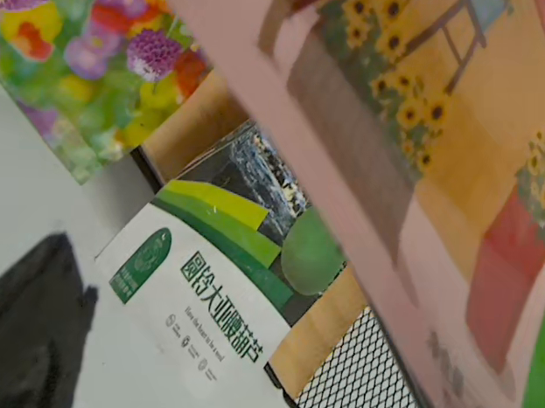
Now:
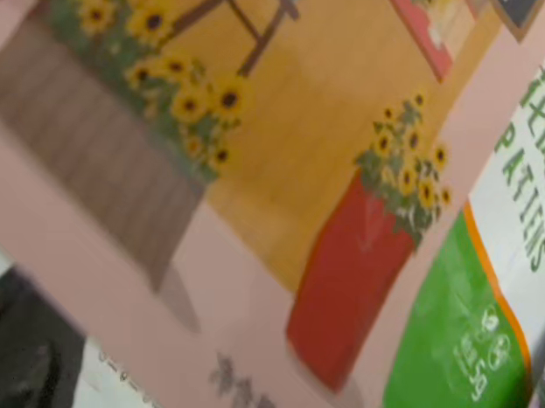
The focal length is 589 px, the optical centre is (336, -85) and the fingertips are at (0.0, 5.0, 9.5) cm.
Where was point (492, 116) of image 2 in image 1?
out of view
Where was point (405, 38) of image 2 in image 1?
out of view
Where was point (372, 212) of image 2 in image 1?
[522, 221]
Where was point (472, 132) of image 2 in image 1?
out of view
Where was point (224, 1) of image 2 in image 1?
[440, 28]
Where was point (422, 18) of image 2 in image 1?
out of view
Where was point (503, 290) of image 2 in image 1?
out of view
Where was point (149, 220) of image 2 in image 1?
[385, 207]
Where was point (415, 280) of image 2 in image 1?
out of view
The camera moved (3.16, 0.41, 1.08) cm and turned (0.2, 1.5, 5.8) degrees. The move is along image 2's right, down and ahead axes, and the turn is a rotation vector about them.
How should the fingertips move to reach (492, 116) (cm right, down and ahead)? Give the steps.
Match in image 1: out of view, so can't triangulate
Depth ≈ 12.8 cm
Right of the camera ≈ 3.4 cm
Down from the camera ≈ 4.1 cm
From the fingertips = (right, down, depth) - fingertips = (3.4, 4.1, 12.8) - (0.0, 5.0, 9.5) = (3.4, -0.9, 3.3) cm
Between the fingers? no
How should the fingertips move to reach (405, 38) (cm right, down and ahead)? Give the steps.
Match in image 1: out of view, so can't triangulate
Depth ≈ 10.9 cm
Right of the camera ≈ 1.3 cm
Down from the camera ≈ 2.1 cm
From the fingertips = (right, down, depth) - fingertips = (1.3, 2.1, 10.9) - (0.0, 5.0, 9.5) = (1.3, -2.9, 1.4) cm
Between the fingers? no
